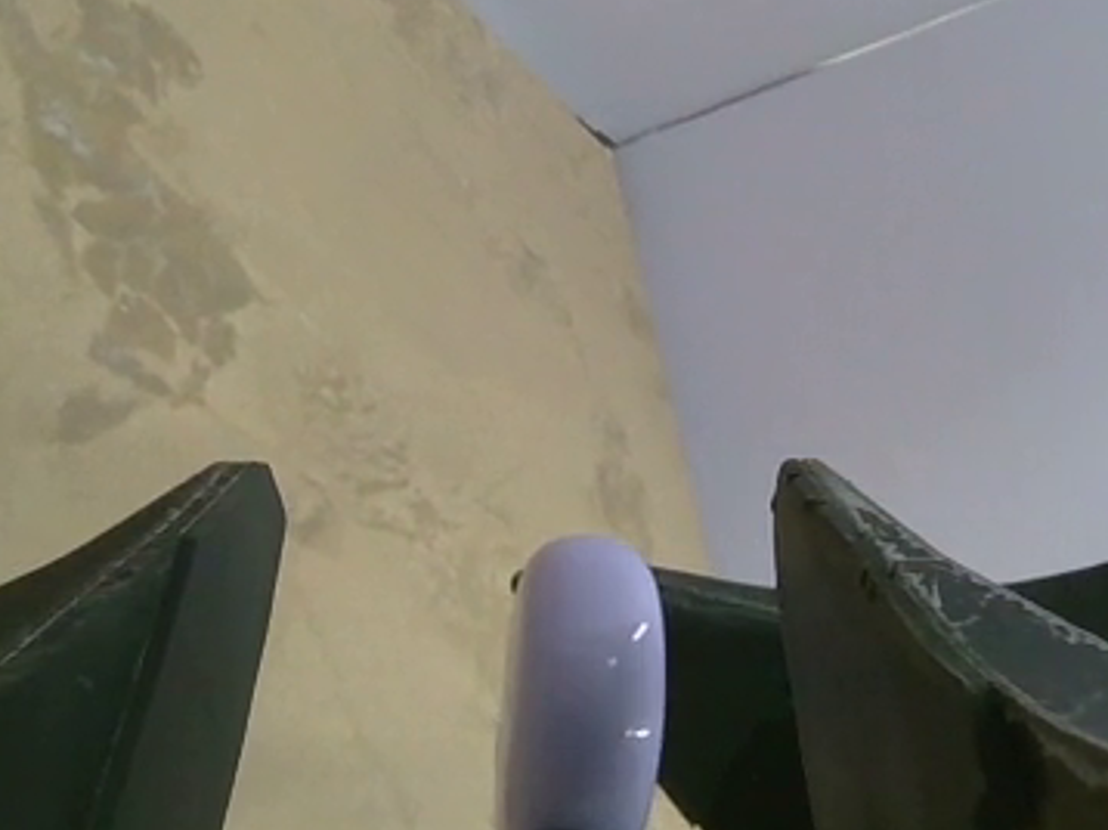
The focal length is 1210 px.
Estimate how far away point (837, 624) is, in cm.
11.3
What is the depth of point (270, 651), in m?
0.37
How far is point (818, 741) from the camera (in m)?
0.12
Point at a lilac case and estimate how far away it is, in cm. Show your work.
Position in the image: (583, 667)
Edges: (506, 696), (663, 696)
Apparent span = 663 − 506 = 157 px
Actual span ≈ 2.1 cm
Distance from the camera = focal length × actual span / apparent span = 1210 × 2.1 / 157 = 16.2 cm
